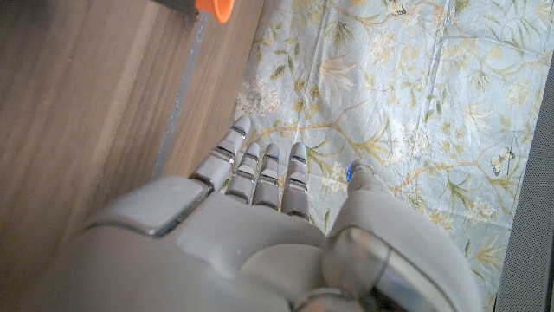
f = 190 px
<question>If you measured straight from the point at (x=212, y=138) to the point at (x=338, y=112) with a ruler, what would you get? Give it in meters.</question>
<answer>0.316 metres</answer>
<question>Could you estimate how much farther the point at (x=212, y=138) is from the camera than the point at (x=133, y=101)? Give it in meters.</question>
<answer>0.221 metres</answer>
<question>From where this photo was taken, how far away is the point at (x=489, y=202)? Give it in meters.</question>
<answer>0.557 metres</answer>
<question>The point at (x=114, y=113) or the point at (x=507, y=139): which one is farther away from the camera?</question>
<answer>the point at (x=507, y=139)</answer>
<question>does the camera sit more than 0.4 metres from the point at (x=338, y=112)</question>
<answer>yes</answer>
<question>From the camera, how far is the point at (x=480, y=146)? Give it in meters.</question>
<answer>0.551 metres</answer>
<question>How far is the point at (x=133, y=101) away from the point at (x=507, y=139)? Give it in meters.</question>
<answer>0.871 metres</answer>
